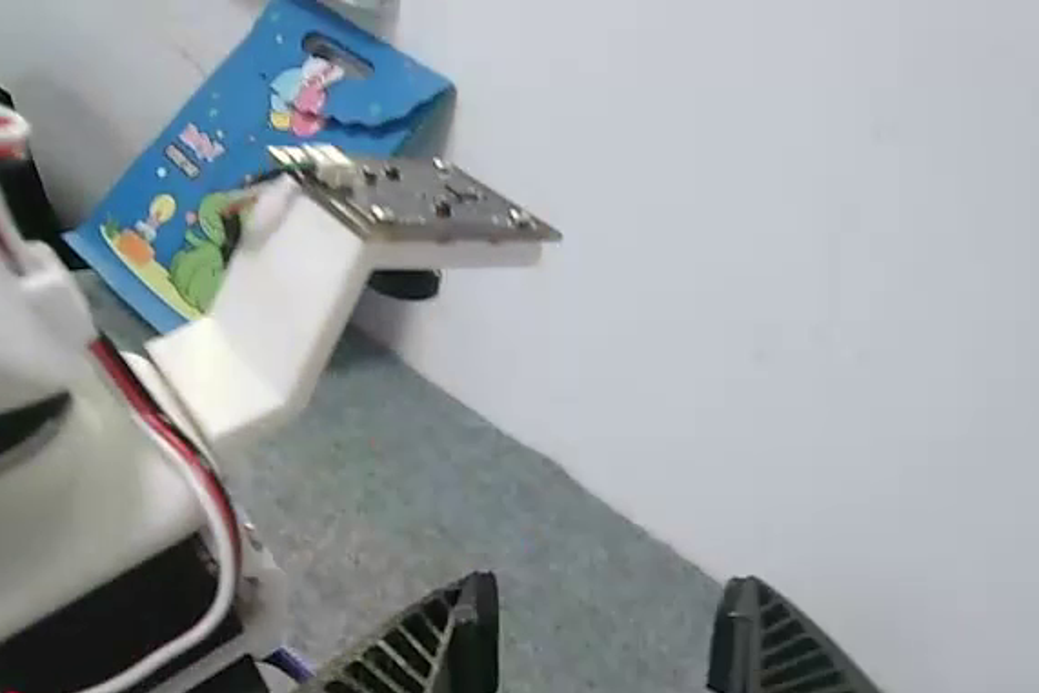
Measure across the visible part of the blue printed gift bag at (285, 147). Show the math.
Actual span ≈ 26.8 cm
Edge pixels: (141, 312), (380, 41)
Span in the image = sqrt((380 - 141)^2 + (312 - 41)^2) = 361 px
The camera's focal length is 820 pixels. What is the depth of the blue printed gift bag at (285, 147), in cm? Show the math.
Depth = focal length * actual span / span in the image = 820 * 26.8 / 361 = 60.9 cm
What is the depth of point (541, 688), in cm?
43.4
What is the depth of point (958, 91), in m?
0.404
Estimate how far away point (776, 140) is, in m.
0.462
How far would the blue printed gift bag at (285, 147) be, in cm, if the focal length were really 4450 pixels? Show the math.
Depth = focal length * actual span / span in the image = 4450 * 26.8 / 361 = 330.4 cm
